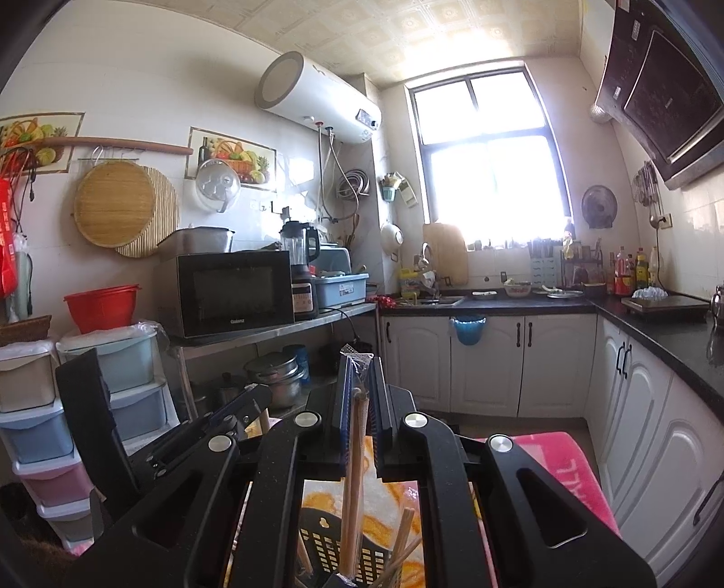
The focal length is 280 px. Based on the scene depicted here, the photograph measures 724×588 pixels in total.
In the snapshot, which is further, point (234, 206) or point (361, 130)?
point (361, 130)

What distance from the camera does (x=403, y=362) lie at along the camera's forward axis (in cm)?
161.0

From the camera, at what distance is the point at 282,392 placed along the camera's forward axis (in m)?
1.029

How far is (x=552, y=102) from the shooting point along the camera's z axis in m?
1.316

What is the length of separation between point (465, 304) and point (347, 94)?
1.461 metres

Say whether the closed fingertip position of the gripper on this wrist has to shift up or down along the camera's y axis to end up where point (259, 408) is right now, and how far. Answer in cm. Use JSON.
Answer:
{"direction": "down", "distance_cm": 4.6}

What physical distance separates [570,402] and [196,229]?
1839mm

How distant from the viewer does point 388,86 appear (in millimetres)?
1989

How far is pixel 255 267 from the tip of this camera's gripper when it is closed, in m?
0.823

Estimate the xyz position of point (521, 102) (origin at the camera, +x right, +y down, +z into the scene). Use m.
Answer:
(1.309, -1.581, 1.543)

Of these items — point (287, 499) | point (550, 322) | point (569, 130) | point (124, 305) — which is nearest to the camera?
point (287, 499)

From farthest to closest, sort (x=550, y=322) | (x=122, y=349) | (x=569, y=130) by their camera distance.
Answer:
(x=569, y=130), (x=550, y=322), (x=122, y=349)

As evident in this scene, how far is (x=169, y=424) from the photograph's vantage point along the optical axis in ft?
2.212

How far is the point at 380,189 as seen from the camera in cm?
190.0

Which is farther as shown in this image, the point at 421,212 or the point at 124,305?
the point at 421,212

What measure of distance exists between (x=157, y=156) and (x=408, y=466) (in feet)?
4.537

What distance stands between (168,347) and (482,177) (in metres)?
2.175

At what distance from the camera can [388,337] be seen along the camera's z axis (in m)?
1.649

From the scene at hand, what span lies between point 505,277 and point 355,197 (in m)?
1.168

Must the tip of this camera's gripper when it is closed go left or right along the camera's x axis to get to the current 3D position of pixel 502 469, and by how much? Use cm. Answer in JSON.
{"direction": "right", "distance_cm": 3.5}

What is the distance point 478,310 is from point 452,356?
29.7 centimetres

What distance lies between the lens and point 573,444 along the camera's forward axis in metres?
0.395

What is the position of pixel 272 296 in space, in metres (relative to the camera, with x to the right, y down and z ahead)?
(-0.291, -0.004, 0.898)

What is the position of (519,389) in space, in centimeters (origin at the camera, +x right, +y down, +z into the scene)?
(85.3, 48.9, 124.4)

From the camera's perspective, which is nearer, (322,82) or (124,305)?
(124,305)

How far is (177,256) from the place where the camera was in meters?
0.708

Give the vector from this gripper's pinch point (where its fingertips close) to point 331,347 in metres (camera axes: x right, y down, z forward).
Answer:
(-0.168, 0.260, 1.519)
